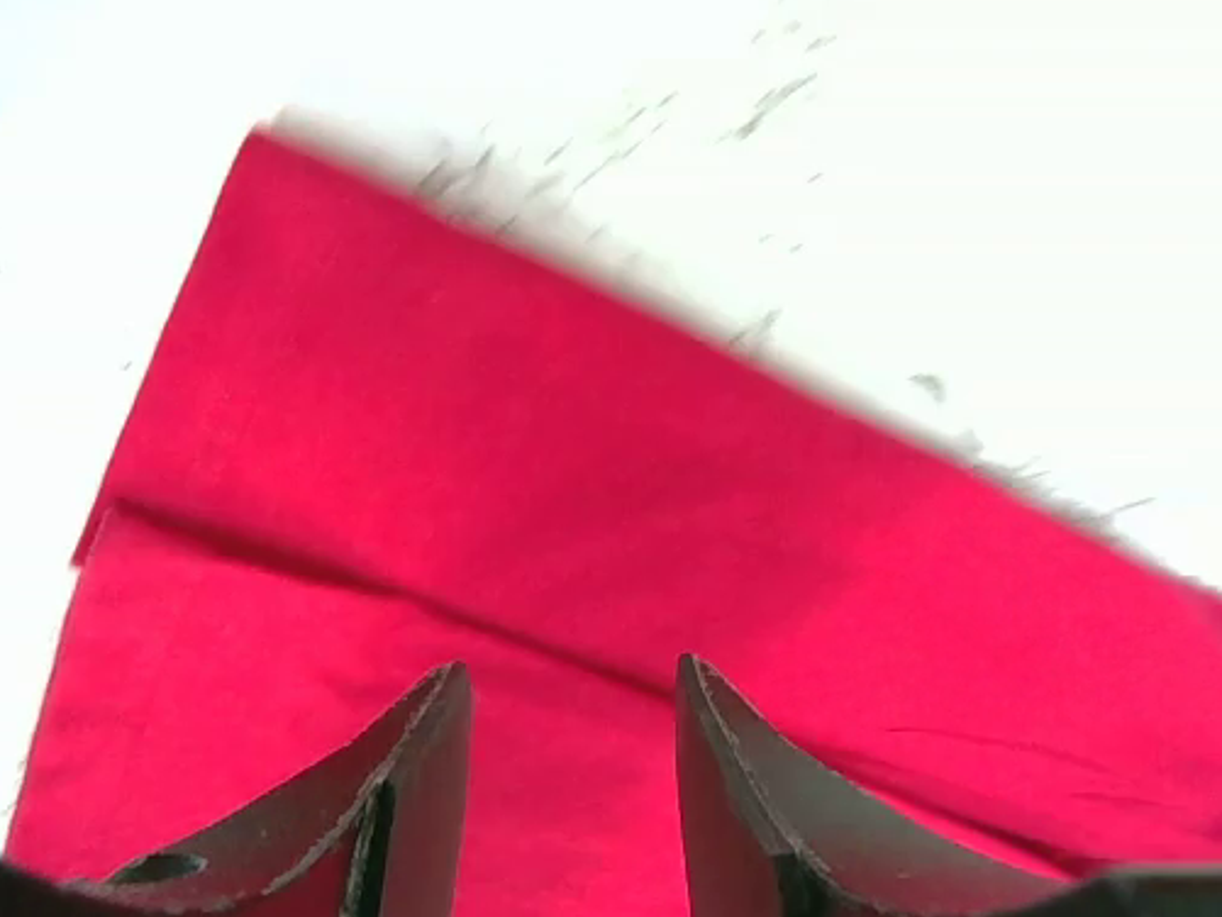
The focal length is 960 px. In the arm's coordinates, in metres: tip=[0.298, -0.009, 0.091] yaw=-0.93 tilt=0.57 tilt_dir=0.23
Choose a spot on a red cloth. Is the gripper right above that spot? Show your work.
Red cloth: pixel (408, 454)
Going straight down, the gripper lands at: (481, 528)
Gap right in the picture ≈ -0.016 m
Gap up in the picture ≈ 0.018 m
Picture right, in the arm's axes = (cos(yaw), sin(yaw)) = (cos(-0.93), sin(-0.93)) = (0.598, -0.802)
Picture up, in the arm's axes = (-sin(yaw), cos(yaw)) = (0.802, 0.598)
Move = gap right × picture right + gap up × picture up = -0.016 × (0.598, -0.802) + 0.018 × (0.802, 0.598) = (0.005, 0.024) m
Target = tip + move = (0.298, -0.009) + (0.005, 0.024) = (0.303, 0.015) m
Length of the move = √(0.005² + 0.024²) = 0.025 m
Lined up (within 0.02 m)? 0.025 ≥ 0.02, so no
